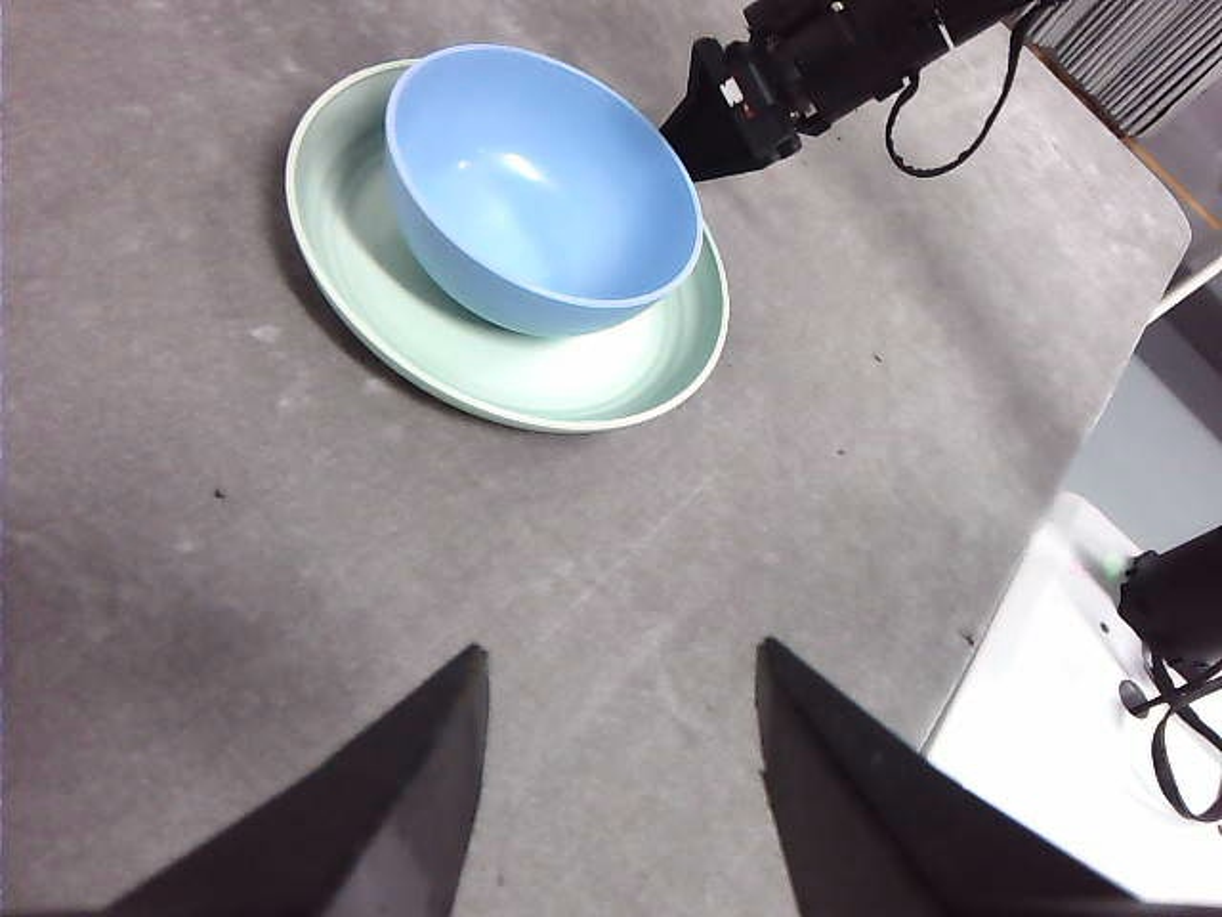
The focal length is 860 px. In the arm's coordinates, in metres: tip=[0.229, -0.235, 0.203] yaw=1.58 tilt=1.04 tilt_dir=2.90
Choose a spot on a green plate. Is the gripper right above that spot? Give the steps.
Green plate: pixel (617, 377)
Where the gripper would land: (398, 892)
Gap right in the picture ≈ 0.065 m
Gap up in the picture ≈ 0.211 m
Picture right, in the arm's axes = (cos(yaw), sin(yaw)) = (cos(1.58), sin(1.58)) = (-0.009, 1.000)
Picture up, in the arm's axes = (-sin(yaw), cos(yaw)) = (-1.000, -0.009)
Move = gap right * picture right + gap up * picture up = 0.065 * (-0.009, 1.000) + 0.211 * (-1.000, -0.009) = (-0.212, 0.063) m
Goal = tip + move = (0.229, -0.235) + (-0.212, 0.063) = (0.017, -0.172) m
Distance to move = sqrt((-0.212)^2 + 0.063^2) = 0.221 m
Lined up (within 0.02 m)? 0.221 >= 0.02, so no
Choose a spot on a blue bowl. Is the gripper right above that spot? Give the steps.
Blue bowl: pixel (548, 209)
Where the gripper would land: (398, 892)
Gap right in the picture ≈ 0.024 m
Gap up in the picture ≈ 0.292 m
Picture right, in the arm's axes = (cos(yaw), sin(yaw)) = (cos(1.58), sin(1.58)) = (-0.009, 1.000)
Picture up, in the arm's axes = (-sin(yaw), cos(yaw)) = (-1.000, -0.009)
Move = gap right * picture right + gap up * picture up = 0.024 * (-0.009, 1.000) + 0.292 * (-1.000, -0.009) = (-0.292, 0.021) m
Goal = tip + move = (0.229, -0.235) + (-0.292, 0.021) = (-0.063, -0.214) m
Distance to move = sqrt((-0.292)^2 + 0.021^2) = 0.293 m
Lined up (within 0.02 m)? 0.293 >= 0.02, so no
